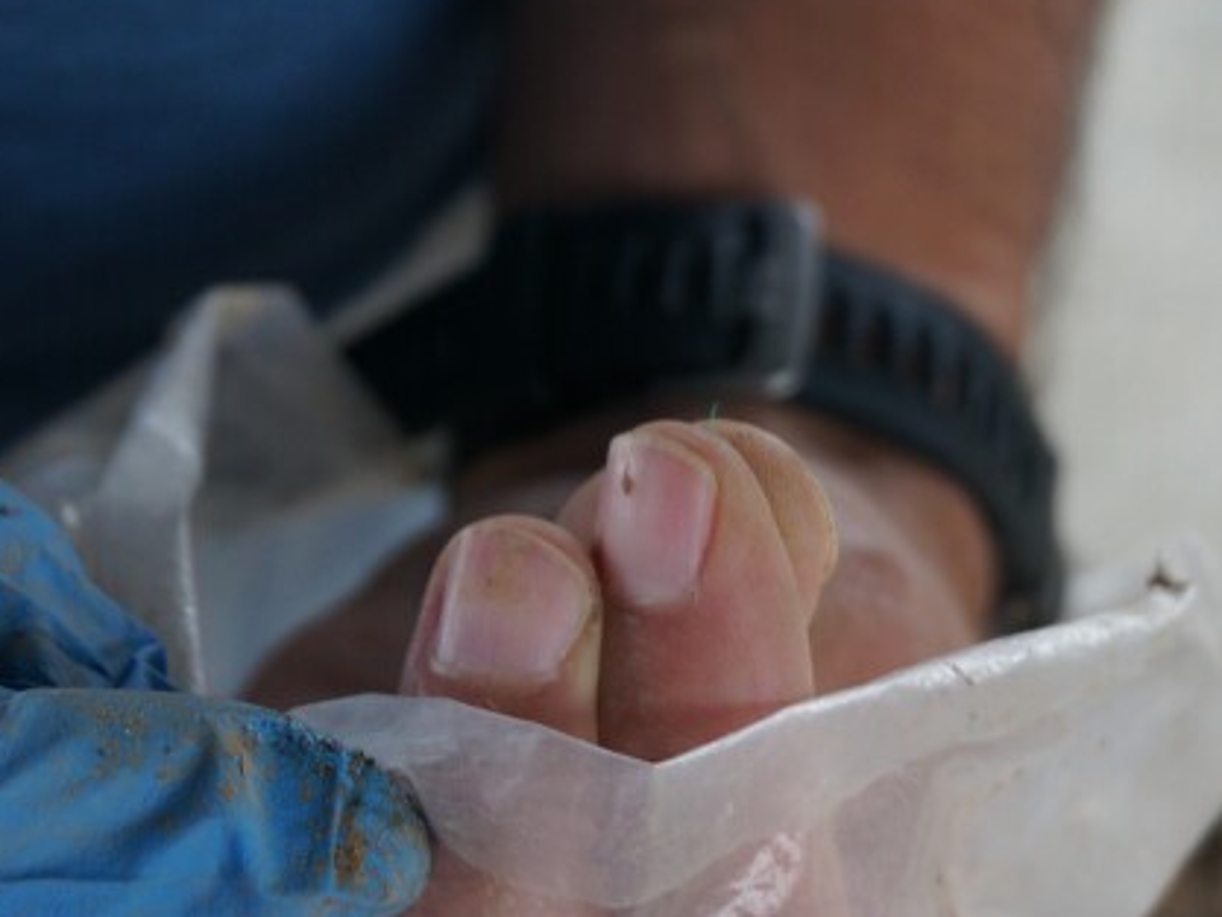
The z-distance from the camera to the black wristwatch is 24.7cm.
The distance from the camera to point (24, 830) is 16.5cm.
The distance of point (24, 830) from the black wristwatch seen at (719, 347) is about 10.3cm.
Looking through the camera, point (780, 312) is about 24.8cm away.
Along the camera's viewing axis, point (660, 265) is 25.2cm out.
